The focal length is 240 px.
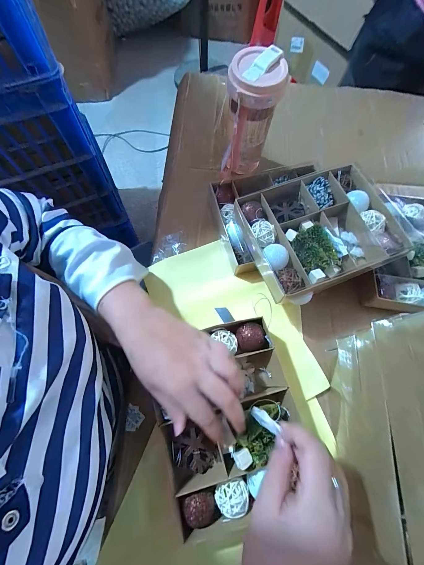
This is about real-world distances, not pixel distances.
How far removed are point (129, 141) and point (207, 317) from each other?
1633 millimetres

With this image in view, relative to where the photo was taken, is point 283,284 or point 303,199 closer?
point 283,284

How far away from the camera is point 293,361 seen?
14.20 inches

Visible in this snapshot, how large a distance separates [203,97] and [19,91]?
1.238 ft

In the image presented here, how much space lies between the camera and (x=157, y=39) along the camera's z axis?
2.02 meters

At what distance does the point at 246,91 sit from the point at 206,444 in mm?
467

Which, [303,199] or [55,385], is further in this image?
[303,199]

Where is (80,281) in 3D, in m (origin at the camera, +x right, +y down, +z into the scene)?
(-0.152, -0.001, 0.275)

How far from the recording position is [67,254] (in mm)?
281

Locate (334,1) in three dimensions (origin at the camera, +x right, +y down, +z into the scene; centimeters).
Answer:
(43.3, -99.4, 84.0)

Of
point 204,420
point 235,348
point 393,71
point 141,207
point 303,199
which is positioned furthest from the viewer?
point 141,207

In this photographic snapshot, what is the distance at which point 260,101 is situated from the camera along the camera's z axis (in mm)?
338

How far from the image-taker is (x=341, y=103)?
1.979 ft

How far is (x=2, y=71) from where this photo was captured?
38.4cm

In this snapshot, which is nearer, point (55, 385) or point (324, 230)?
point (55, 385)

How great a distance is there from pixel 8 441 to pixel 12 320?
8.4cm

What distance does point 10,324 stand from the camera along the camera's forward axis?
7.20 inches

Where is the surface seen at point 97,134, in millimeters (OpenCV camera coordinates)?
(-724, -940, 1505)

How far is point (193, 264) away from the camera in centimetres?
40.8

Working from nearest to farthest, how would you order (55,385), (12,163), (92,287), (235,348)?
(55,385) → (92,287) → (235,348) → (12,163)

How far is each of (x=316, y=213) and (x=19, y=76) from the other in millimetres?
532

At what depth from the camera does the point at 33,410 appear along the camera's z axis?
17.8 cm

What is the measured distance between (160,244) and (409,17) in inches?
36.25
